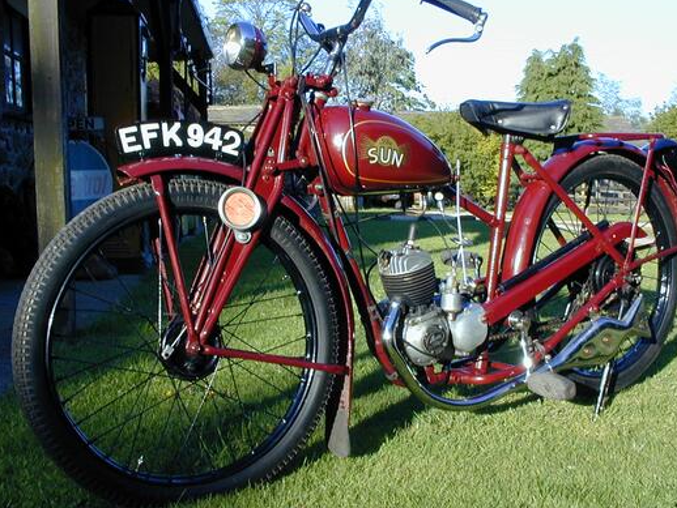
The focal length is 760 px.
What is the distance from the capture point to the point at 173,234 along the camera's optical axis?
2228 millimetres

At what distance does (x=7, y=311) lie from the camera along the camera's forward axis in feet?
16.6

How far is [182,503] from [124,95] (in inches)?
240

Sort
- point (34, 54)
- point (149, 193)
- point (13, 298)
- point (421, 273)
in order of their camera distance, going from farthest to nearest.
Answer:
point (13, 298) > point (34, 54) > point (421, 273) > point (149, 193)

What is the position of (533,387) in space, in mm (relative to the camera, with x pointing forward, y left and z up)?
(2789, -720, -491)

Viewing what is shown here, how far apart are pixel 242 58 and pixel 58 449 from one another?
1.22 m

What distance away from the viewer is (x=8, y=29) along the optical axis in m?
7.56

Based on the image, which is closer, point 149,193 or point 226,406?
point 149,193

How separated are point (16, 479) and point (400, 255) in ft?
4.66

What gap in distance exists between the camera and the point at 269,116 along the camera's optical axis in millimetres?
2398

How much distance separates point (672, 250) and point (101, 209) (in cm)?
252

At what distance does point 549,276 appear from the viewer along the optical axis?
2.98 meters

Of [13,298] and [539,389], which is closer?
[539,389]

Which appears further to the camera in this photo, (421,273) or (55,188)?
(55,188)

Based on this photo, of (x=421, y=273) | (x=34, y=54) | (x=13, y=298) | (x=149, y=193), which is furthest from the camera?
(x=13, y=298)

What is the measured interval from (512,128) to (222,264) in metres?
1.28

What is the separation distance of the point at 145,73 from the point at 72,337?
4688mm

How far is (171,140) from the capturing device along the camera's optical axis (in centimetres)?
226

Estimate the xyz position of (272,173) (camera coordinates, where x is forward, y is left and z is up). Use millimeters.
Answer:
(2355, 202, 248)

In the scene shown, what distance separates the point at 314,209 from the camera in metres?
2.59

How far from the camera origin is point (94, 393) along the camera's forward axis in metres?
3.12

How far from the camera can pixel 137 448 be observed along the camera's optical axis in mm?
2595

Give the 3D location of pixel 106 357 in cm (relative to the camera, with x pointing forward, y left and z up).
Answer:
(376, 112, -50)
